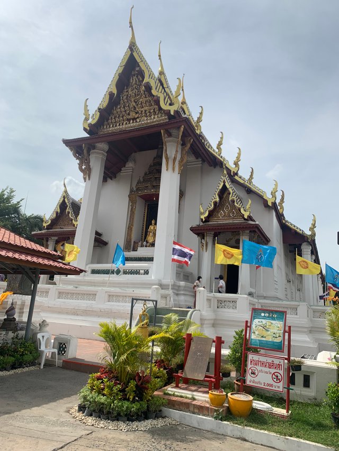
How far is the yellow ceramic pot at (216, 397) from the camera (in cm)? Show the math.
Endpoints: (208, 398), (226, 398)
Actual span: about 23.3 cm
Span in pixels = 226 - 208 = 18 px
Focal length: about 330 px
Depth = focal length * actual span / span in pixels = 330 * 23.3 / 18 = 427.2 cm
